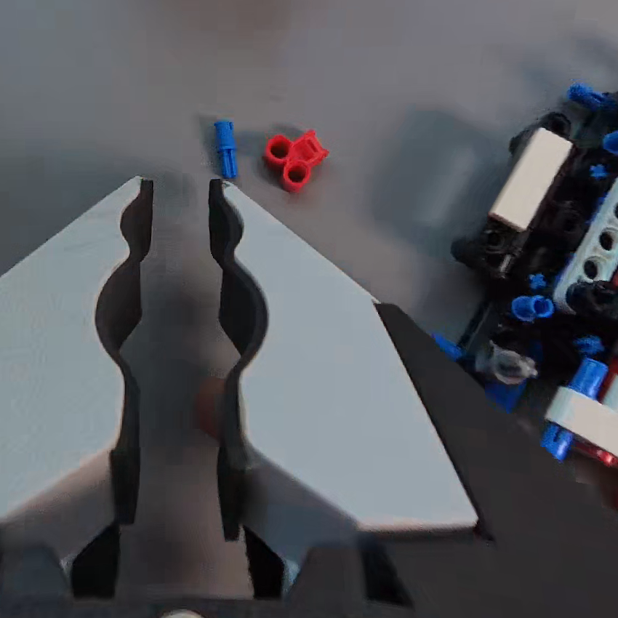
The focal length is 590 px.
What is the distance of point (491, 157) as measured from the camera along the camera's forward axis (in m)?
0.17

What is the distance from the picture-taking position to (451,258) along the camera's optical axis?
0.17 m

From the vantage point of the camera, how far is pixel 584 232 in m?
0.16

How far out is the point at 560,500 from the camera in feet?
0.25

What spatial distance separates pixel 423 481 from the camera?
0.07m

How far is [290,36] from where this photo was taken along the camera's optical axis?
0.16m

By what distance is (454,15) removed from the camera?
0.569 ft

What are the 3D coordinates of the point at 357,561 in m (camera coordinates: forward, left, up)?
(0.065, -0.004, -0.025)

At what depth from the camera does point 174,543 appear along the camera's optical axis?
0.15 metres

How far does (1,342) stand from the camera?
79mm
